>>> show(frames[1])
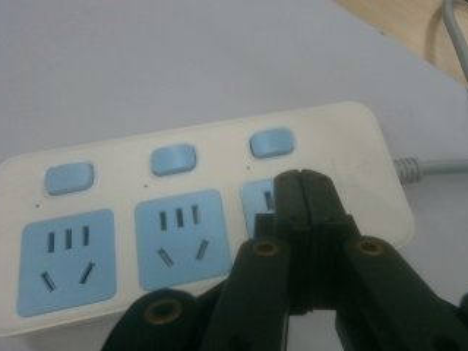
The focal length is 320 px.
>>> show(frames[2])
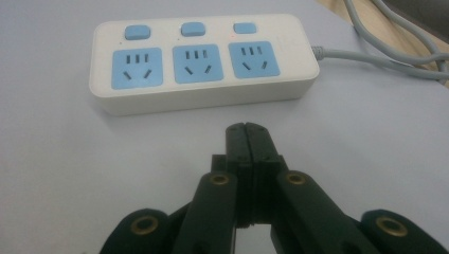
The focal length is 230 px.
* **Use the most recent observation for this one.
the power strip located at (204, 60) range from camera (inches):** 6.6
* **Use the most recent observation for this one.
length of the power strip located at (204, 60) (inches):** 6.5
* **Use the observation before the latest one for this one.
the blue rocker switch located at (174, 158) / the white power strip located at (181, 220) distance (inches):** 1.0
